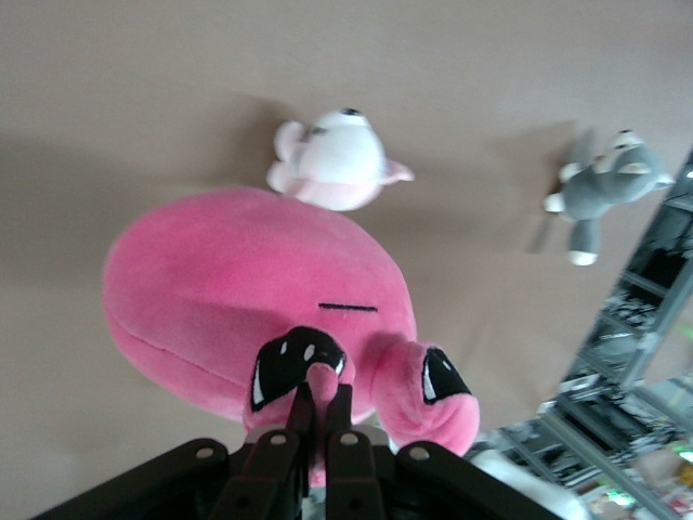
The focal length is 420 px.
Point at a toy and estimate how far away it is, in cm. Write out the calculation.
Location: (332, 167)
Opposite edges: (325, 114), (347, 209)
Span in pixels = sqrt((347 - 325)^2 + (209 - 114)^2) = 98 px
Real span ≈ 10.8 cm
Distance from the camera = focal length * real span / span in pixels = 420 * 10.8 / 98 = 46.3 cm
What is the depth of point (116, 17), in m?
0.42
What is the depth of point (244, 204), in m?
0.22
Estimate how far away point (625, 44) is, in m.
0.81
